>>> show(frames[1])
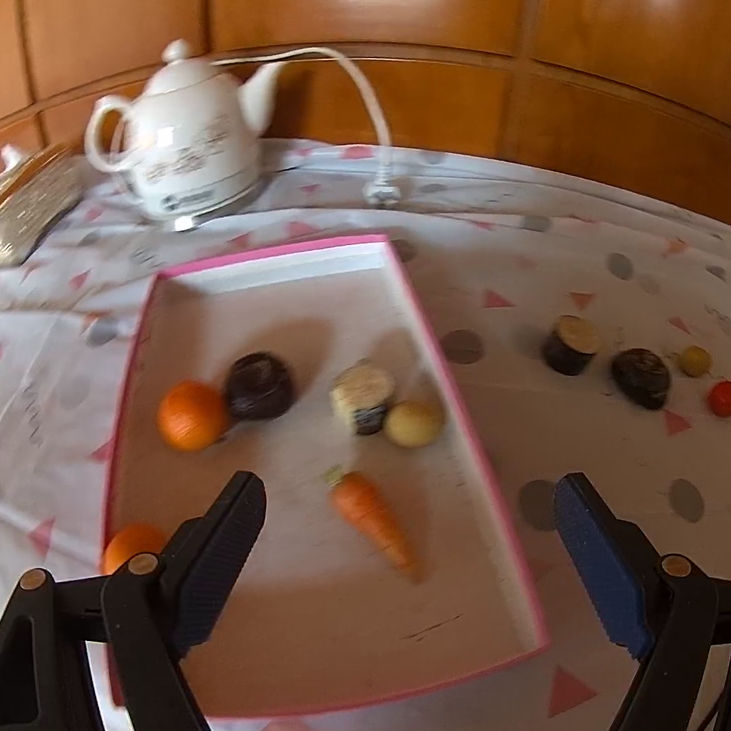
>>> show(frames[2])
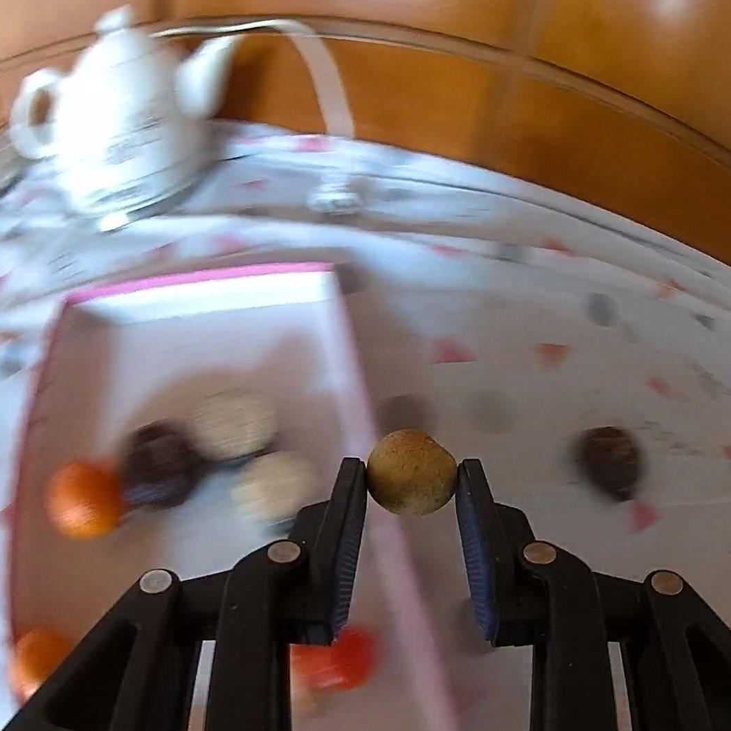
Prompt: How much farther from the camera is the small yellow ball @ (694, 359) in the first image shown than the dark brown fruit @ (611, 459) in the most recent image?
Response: 2.3 inches

